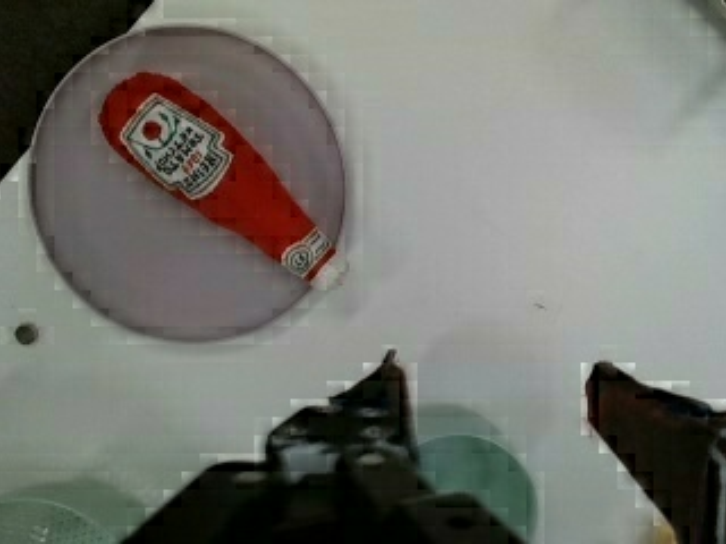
I'd like the distance from the camera to the red ketchup bottle @ (218, 175). Tell me briefly.
47.5 cm or so.

Camera distance of the surface at (473, 468)? Tell me briefly.
About 54.4 cm.

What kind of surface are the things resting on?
A plain white tabletop

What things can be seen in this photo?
Red ketchup bottle, round plate, two greenish round dishes or cups, dark gripper fingers

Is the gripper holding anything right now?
No, its jaws are open and nothing is between the fingertips.

